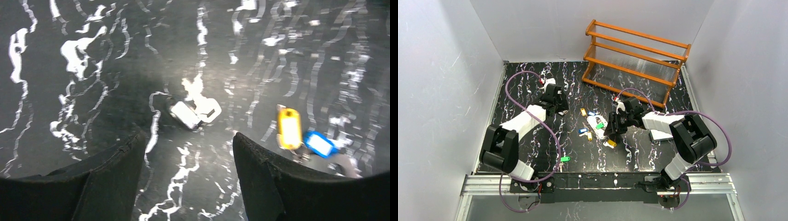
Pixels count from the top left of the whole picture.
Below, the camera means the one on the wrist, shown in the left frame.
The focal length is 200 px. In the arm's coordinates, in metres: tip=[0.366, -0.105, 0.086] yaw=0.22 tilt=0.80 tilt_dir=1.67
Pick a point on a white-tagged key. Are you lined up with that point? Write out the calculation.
White-tagged key: pixel (193, 113)
Spot straight below the gripper: (181, 122)
Offset right in the image ≈ 0.014 m
Offset up in the image ≈ 0.011 m
Image right, in the arm's axes = (cos(yaw), sin(yaw)) = (cos(0.22), sin(0.22)) = (0.976, 0.218)
Image up, in the arm's axes = (-sin(yaw), cos(yaw)) = (-0.218, 0.976)
Move = offset right × image right + offset up × image up = 0.014 × (0.976, 0.218) + 0.011 × (-0.218, 0.976) = (0.011, 0.014) m
Target = tip + move = (0.366, -0.105) + (0.011, 0.014) = (0.377, -0.091) m
Length of the move = √(0.011² + 0.014²) = 0.018 m
Lined up (within 0.02 m)? 0.018 < 0.02, so yes
